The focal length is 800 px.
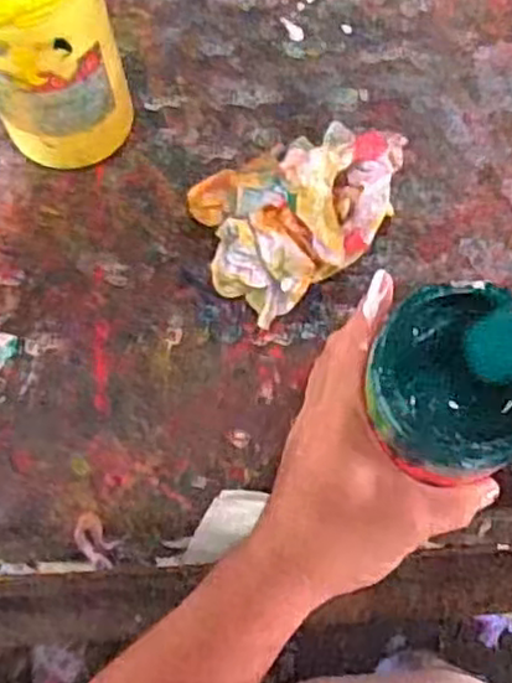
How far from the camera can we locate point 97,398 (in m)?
0.56

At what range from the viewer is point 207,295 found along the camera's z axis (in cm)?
58.1

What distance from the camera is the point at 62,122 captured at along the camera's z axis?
0.56 m

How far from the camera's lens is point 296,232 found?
54.2cm

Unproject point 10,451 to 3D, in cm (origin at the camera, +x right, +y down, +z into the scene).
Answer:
(-16.0, 7.2, 55.0)

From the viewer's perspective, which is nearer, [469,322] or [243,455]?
[469,322]

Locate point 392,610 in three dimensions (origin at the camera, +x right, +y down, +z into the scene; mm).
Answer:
(87, 169, 508)

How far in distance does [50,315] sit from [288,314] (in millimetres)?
166

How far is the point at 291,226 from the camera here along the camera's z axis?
21.30 inches

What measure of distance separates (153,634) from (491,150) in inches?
16.93

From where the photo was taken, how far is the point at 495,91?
0.64 meters

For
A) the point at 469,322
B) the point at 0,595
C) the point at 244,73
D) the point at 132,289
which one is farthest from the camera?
the point at 244,73

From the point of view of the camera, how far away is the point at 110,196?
0.61m

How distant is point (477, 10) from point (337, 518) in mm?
470

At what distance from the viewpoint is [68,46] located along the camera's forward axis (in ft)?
1.67

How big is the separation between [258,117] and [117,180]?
122 millimetres

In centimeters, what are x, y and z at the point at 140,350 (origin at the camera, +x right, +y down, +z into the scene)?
(-7.9, 0.5, 56.7)

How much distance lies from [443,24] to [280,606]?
49.5 centimetres

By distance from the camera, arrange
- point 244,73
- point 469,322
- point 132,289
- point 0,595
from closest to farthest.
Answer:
point 469,322 → point 0,595 → point 132,289 → point 244,73

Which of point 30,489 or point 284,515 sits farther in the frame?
point 30,489

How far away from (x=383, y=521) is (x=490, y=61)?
41.4 centimetres

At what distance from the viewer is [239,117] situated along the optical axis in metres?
0.63
